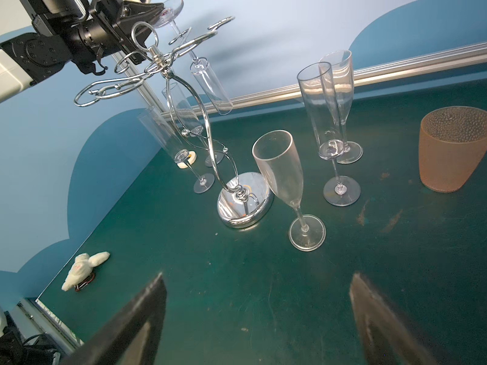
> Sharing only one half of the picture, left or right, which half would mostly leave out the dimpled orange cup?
left
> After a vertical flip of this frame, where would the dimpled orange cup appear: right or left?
right
